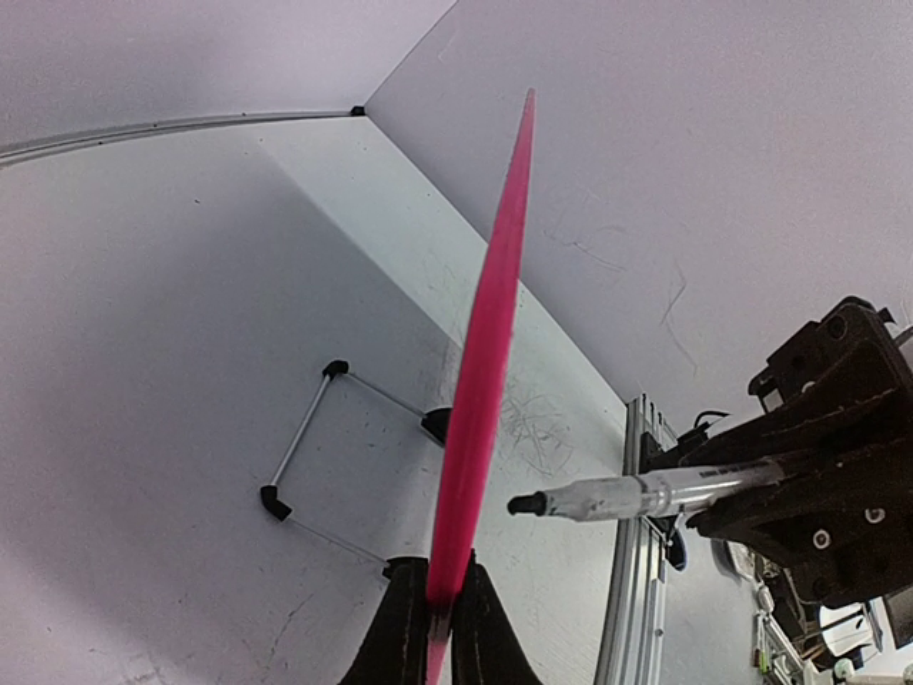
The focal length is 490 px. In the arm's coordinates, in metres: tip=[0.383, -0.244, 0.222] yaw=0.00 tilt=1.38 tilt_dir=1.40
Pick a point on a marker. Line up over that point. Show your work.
Marker: at (674, 491)
Where the gripper would land: (445, 579)
Error right in the image ≈ 0.021 m
Error up in the image ≈ 0.006 m
Image right, in the arm's axes = (cos(yaw), sin(yaw)) = (cos(0.00), sin(0.00)) = (1.000, 0.000)
Image up, in the arm's axes = (-sin(yaw), cos(yaw)) = (0.000, 1.000)
Move = error right · image right + error up · image up = 0.021 · (1.000, 0.000) + 0.006 · (0.000, 1.000) = (0.021, 0.006) m
Target = tip + move = (0.383, -0.244) + (0.021, 0.006) = (0.404, -0.238) m
Distance to move = √(0.021² + 0.006²) = 0.022 m
Lined up to begin with (within 0.02 m)? 0.022 ≥ 0.02, so no
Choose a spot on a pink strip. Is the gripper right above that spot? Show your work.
Pink strip: at (480, 386)
Where the gripper would land: (445, 579)
Error right in the image ≈ -0.029 m (as if seen from straight overhead; perspective puts the point's pixel right of the landing spot)
Error up in the image ≈ 0.007 m
Image right, in the arm's axes = (cos(yaw), sin(yaw)) = (cos(0.00), sin(0.00)) = (1.000, 0.000)
Image up, in the arm's axes = (-sin(yaw), cos(yaw)) = (0.000, 1.000)
Move = error right · image right + error up · image up = -0.029 · (1.000, 0.000) + 0.007 · (0.000, 1.000) = (-0.029, 0.007) m
Target = tip + move = (0.383, -0.244) + (-0.029, 0.007) = (0.354, -0.237) m
Distance to move = √((-0.029)² + 0.007²) = 0.030 m
Lined up (within 0.02 m)? 0.030 ≥ 0.02, so no
